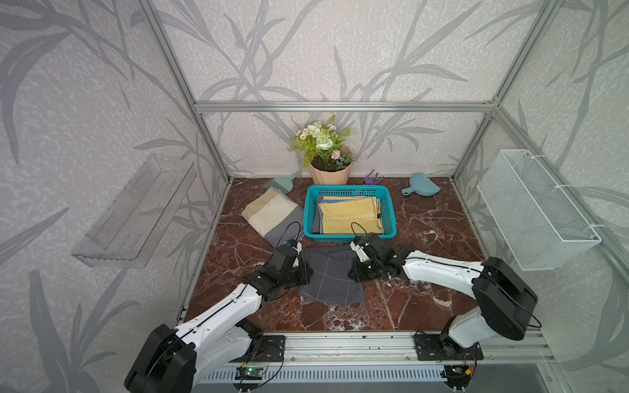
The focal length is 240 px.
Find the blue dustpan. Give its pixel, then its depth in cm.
(420, 183), 120.2 cm
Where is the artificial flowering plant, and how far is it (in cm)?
(319, 144), 91.4 cm
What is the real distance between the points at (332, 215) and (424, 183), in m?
0.520
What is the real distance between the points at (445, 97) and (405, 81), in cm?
18.7
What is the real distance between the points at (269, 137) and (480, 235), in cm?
104.4
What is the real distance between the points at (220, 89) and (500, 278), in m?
1.061
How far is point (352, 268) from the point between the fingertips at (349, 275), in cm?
5.1
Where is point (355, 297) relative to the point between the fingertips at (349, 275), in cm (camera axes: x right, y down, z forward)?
1.7, 5.6, -5.0
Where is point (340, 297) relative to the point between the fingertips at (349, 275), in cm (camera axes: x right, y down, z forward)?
-3.4, 6.0, -4.1
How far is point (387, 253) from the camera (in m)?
0.693
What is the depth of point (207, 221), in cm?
110.5
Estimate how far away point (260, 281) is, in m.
0.616
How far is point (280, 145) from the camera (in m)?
1.137
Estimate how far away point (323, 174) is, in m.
1.030
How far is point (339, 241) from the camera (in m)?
0.982
